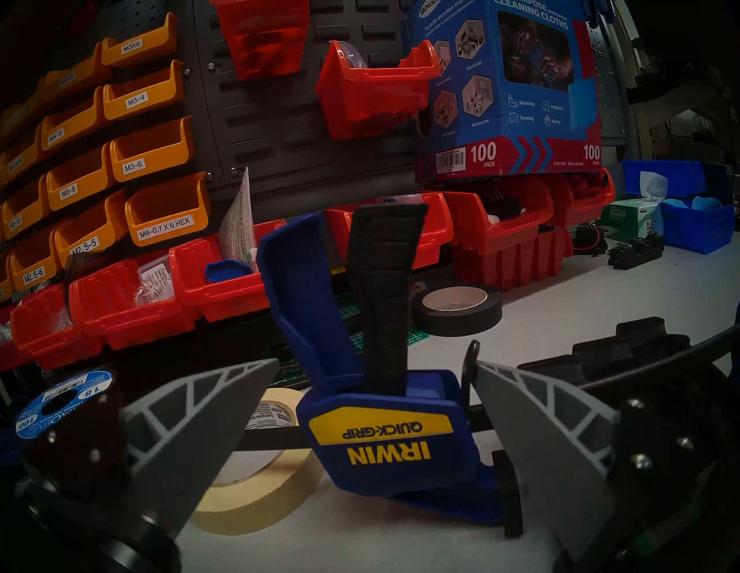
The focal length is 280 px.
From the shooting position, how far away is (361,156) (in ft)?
1.369

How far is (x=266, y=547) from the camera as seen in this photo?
12.8 cm

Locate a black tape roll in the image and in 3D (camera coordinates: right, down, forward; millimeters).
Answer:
(455, 310), at (99, 25, 317)

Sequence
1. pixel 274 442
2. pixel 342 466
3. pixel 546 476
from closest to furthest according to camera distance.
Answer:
pixel 546 476, pixel 342 466, pixel 274 442

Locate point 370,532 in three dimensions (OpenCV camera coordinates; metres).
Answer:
(0.000, 0.130, 0.132)

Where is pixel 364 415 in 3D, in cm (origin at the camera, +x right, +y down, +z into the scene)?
(-0.2, 4.7, 10.1)

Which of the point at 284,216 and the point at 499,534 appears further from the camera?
the point at 284,216

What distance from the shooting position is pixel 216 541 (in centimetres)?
13.0

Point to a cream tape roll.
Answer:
(255, 491)

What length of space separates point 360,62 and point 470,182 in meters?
0.197

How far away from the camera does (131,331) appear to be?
21.7 cm

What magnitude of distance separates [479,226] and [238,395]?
11.18 inches

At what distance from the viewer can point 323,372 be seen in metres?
0.108

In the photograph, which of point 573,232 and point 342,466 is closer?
point 342,466

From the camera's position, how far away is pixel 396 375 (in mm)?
104

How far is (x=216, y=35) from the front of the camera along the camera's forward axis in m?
0.311

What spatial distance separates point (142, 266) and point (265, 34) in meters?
0.292

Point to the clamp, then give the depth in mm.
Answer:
(380, 439), 102 mm

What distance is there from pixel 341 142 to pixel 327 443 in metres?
0.407

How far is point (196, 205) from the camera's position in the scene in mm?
347
